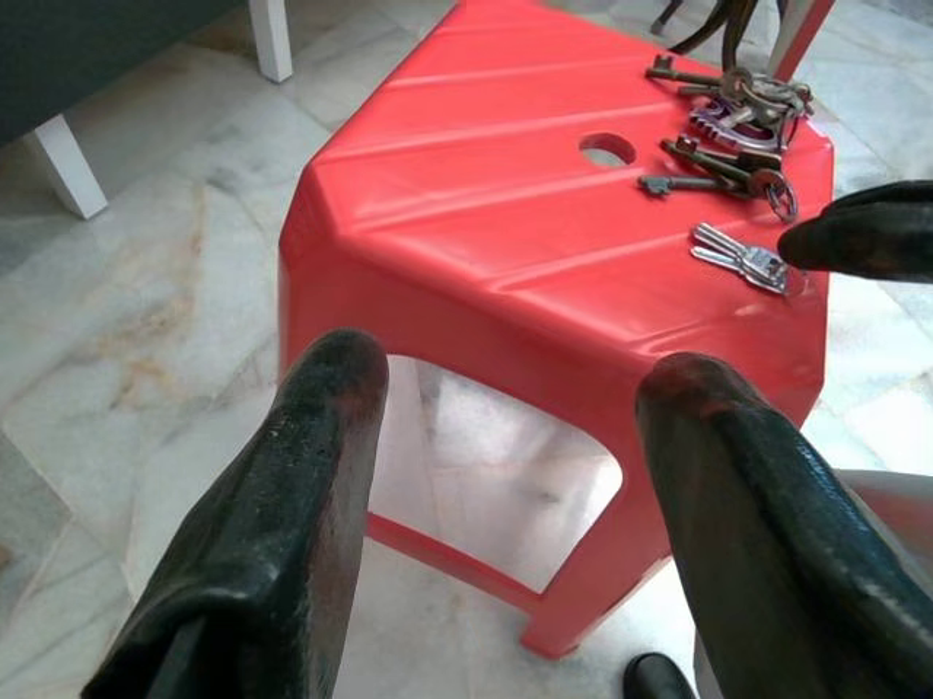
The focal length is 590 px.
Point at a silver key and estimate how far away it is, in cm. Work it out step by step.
Pixel: (755, 262)
Edges: (695, 240), (786, 277)
Apparent size = sqrt((786 - 695)^2 + (277 - 240)^2) = 98 px
Physical size: about 4.6 cm
Distance from the camera = focal length * physical size / apparent size = 590 * 4.6 / 98 = 27.7 cm
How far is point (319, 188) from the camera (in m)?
0.27
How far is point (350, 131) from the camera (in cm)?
29.8
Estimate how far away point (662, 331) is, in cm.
25.5
